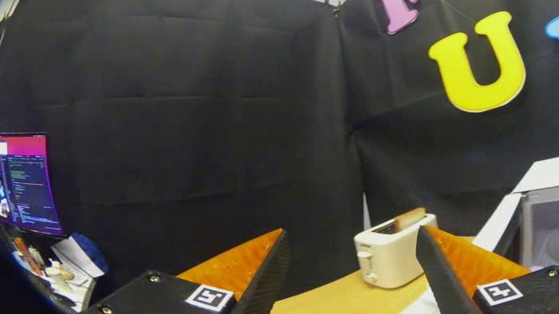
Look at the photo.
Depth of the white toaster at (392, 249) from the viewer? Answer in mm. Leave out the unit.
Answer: 472
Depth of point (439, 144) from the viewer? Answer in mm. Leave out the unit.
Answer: 711
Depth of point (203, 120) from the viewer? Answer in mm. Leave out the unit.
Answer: 868
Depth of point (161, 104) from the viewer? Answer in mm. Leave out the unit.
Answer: 816
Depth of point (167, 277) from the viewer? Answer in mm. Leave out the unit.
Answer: 89
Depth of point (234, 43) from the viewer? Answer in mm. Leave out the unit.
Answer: 947
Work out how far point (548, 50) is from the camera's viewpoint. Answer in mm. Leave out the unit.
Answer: 326
